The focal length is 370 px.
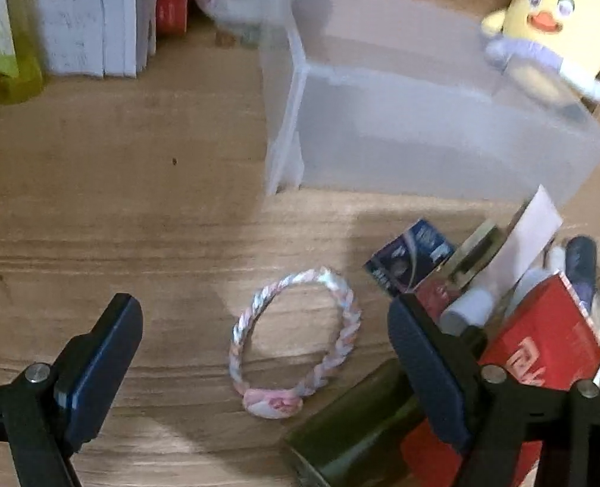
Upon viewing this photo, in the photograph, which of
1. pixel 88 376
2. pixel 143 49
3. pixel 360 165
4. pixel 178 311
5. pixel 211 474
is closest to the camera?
pixel 88 376

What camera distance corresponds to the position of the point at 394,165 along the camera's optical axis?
0.193m

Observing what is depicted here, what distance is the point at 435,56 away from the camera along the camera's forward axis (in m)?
0.294

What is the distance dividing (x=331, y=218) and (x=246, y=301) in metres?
0.067

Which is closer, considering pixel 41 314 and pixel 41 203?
pixel 41 314

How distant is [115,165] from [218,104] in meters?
0.084

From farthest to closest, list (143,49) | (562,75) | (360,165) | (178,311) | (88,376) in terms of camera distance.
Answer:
(562,75) > (143,49) > (360,165) > (178,311) > (88,376)

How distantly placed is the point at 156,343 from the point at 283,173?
10.4cm

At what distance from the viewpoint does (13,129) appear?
0.177m

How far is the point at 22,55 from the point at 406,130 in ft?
0.840

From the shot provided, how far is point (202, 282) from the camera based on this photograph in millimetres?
158

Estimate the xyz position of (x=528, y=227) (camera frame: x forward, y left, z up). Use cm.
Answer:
(19.5, -14.2, 0.6)

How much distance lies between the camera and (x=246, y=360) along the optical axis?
0.144 m

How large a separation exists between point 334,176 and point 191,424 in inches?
5.56

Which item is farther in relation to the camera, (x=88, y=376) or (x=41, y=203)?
(x=41, y=203)

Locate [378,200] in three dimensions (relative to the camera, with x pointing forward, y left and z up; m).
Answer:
(0.210, -0.046, 0.024)

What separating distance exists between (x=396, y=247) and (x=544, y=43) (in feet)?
1.127

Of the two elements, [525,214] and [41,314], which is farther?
[525,214]

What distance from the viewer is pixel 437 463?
8.8cm

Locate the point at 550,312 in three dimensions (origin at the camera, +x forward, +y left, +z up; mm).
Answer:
(137, -115, -35)

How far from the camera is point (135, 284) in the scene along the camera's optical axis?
14.9 cm

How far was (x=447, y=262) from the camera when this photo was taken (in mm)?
182

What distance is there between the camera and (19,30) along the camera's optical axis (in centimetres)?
16.2
